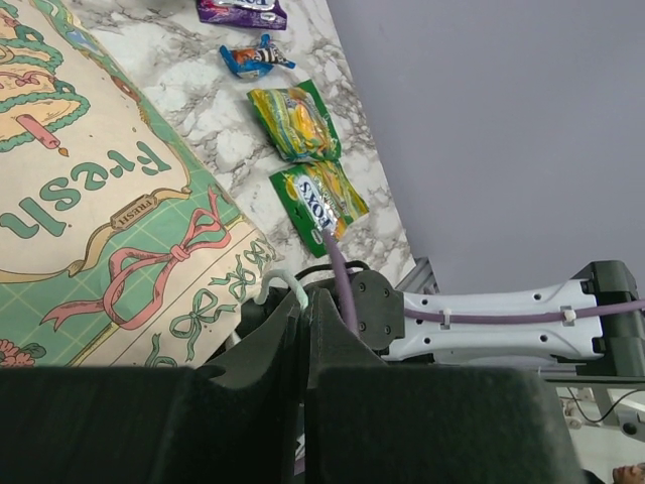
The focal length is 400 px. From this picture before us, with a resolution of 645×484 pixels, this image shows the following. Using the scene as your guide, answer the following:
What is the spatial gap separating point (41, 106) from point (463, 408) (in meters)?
0.228

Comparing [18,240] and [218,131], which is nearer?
[18,240]

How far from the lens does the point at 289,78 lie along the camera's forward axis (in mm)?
637

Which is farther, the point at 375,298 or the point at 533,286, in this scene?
the point at 533,286

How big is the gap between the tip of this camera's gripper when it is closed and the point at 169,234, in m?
0.096

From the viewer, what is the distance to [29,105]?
0.600 feet

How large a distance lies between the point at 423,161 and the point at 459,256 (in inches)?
8.62

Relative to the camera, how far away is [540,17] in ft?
2.080

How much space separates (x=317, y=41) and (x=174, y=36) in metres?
0.324

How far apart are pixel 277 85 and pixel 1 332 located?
536mm

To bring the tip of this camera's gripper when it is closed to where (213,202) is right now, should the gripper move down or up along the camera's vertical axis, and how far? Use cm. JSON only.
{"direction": "up", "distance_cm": 4.5}

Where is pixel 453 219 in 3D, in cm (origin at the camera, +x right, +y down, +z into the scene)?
(26.8, -5.9, 83.4)

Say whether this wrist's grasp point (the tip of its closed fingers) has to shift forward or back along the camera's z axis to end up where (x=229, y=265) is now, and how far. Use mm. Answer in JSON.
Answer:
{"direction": "forward", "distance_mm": 68}

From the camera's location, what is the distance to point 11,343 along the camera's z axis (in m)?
0.162

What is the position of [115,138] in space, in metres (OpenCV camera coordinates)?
(-0.112, -0.057, 0.207)

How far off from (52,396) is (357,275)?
0.246 metres

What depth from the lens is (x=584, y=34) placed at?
613 mm

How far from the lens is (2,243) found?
163 mm

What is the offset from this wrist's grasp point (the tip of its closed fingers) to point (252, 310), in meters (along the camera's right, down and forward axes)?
(-0.047, 0.027, 0.140)

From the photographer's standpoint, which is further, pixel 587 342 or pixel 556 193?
pixel 556 193

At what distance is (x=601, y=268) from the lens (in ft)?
1.032

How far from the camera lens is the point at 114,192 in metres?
0.194

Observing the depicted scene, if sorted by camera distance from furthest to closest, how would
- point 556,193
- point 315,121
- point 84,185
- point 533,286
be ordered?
point 533,286
point 556,193
point 315,121
point 84,185

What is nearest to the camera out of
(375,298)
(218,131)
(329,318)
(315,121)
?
(329,318)

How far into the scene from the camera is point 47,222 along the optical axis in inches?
6.80

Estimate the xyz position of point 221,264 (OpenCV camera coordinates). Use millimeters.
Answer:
(-57, 9, 215)

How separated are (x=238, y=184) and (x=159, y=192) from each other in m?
0.307
